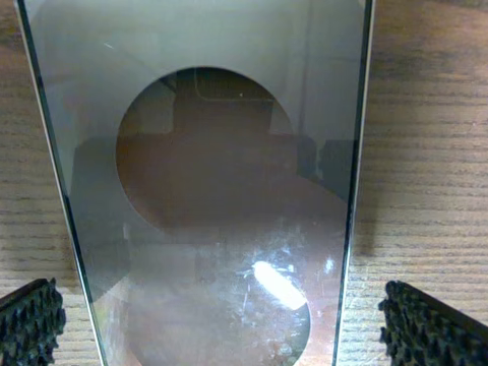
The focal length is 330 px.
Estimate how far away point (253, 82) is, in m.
0.086
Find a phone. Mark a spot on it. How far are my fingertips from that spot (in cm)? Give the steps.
Where the fingertips would meet: at (225, 300), depth ≈ 9.5 cm
Phone: at (201, 93), depth ≈ 8.6 cm
Ahead = object depth − fingertip depth = 8.6 − 9.5 = -0.9 cm
Right of the fingertips ≈ -0.6 cm
Down from the fingertips ≈ -5.7 cm
Distance = √(ahead² + right² + down²) = √((-0.9)² + (-0.6)² + (-5.7)²) = 5.8 cm
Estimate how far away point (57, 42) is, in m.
0.080
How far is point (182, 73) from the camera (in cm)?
8.4
